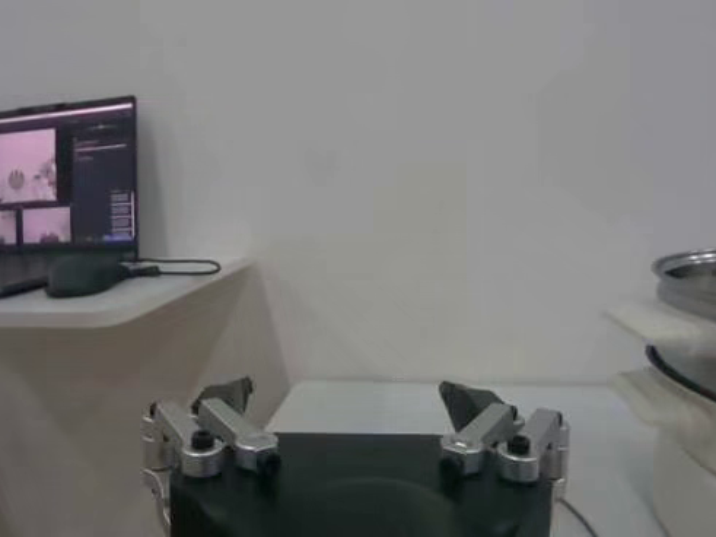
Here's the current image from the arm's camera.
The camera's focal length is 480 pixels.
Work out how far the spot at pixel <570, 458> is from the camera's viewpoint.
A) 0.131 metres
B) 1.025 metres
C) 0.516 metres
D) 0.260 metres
C
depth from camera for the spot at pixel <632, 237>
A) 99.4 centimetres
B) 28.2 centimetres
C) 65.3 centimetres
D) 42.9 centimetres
C
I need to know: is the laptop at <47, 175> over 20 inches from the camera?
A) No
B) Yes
B
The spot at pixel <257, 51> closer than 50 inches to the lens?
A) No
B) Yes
B
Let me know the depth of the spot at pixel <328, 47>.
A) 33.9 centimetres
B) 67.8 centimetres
B
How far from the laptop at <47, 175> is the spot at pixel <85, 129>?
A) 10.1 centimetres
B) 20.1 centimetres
A
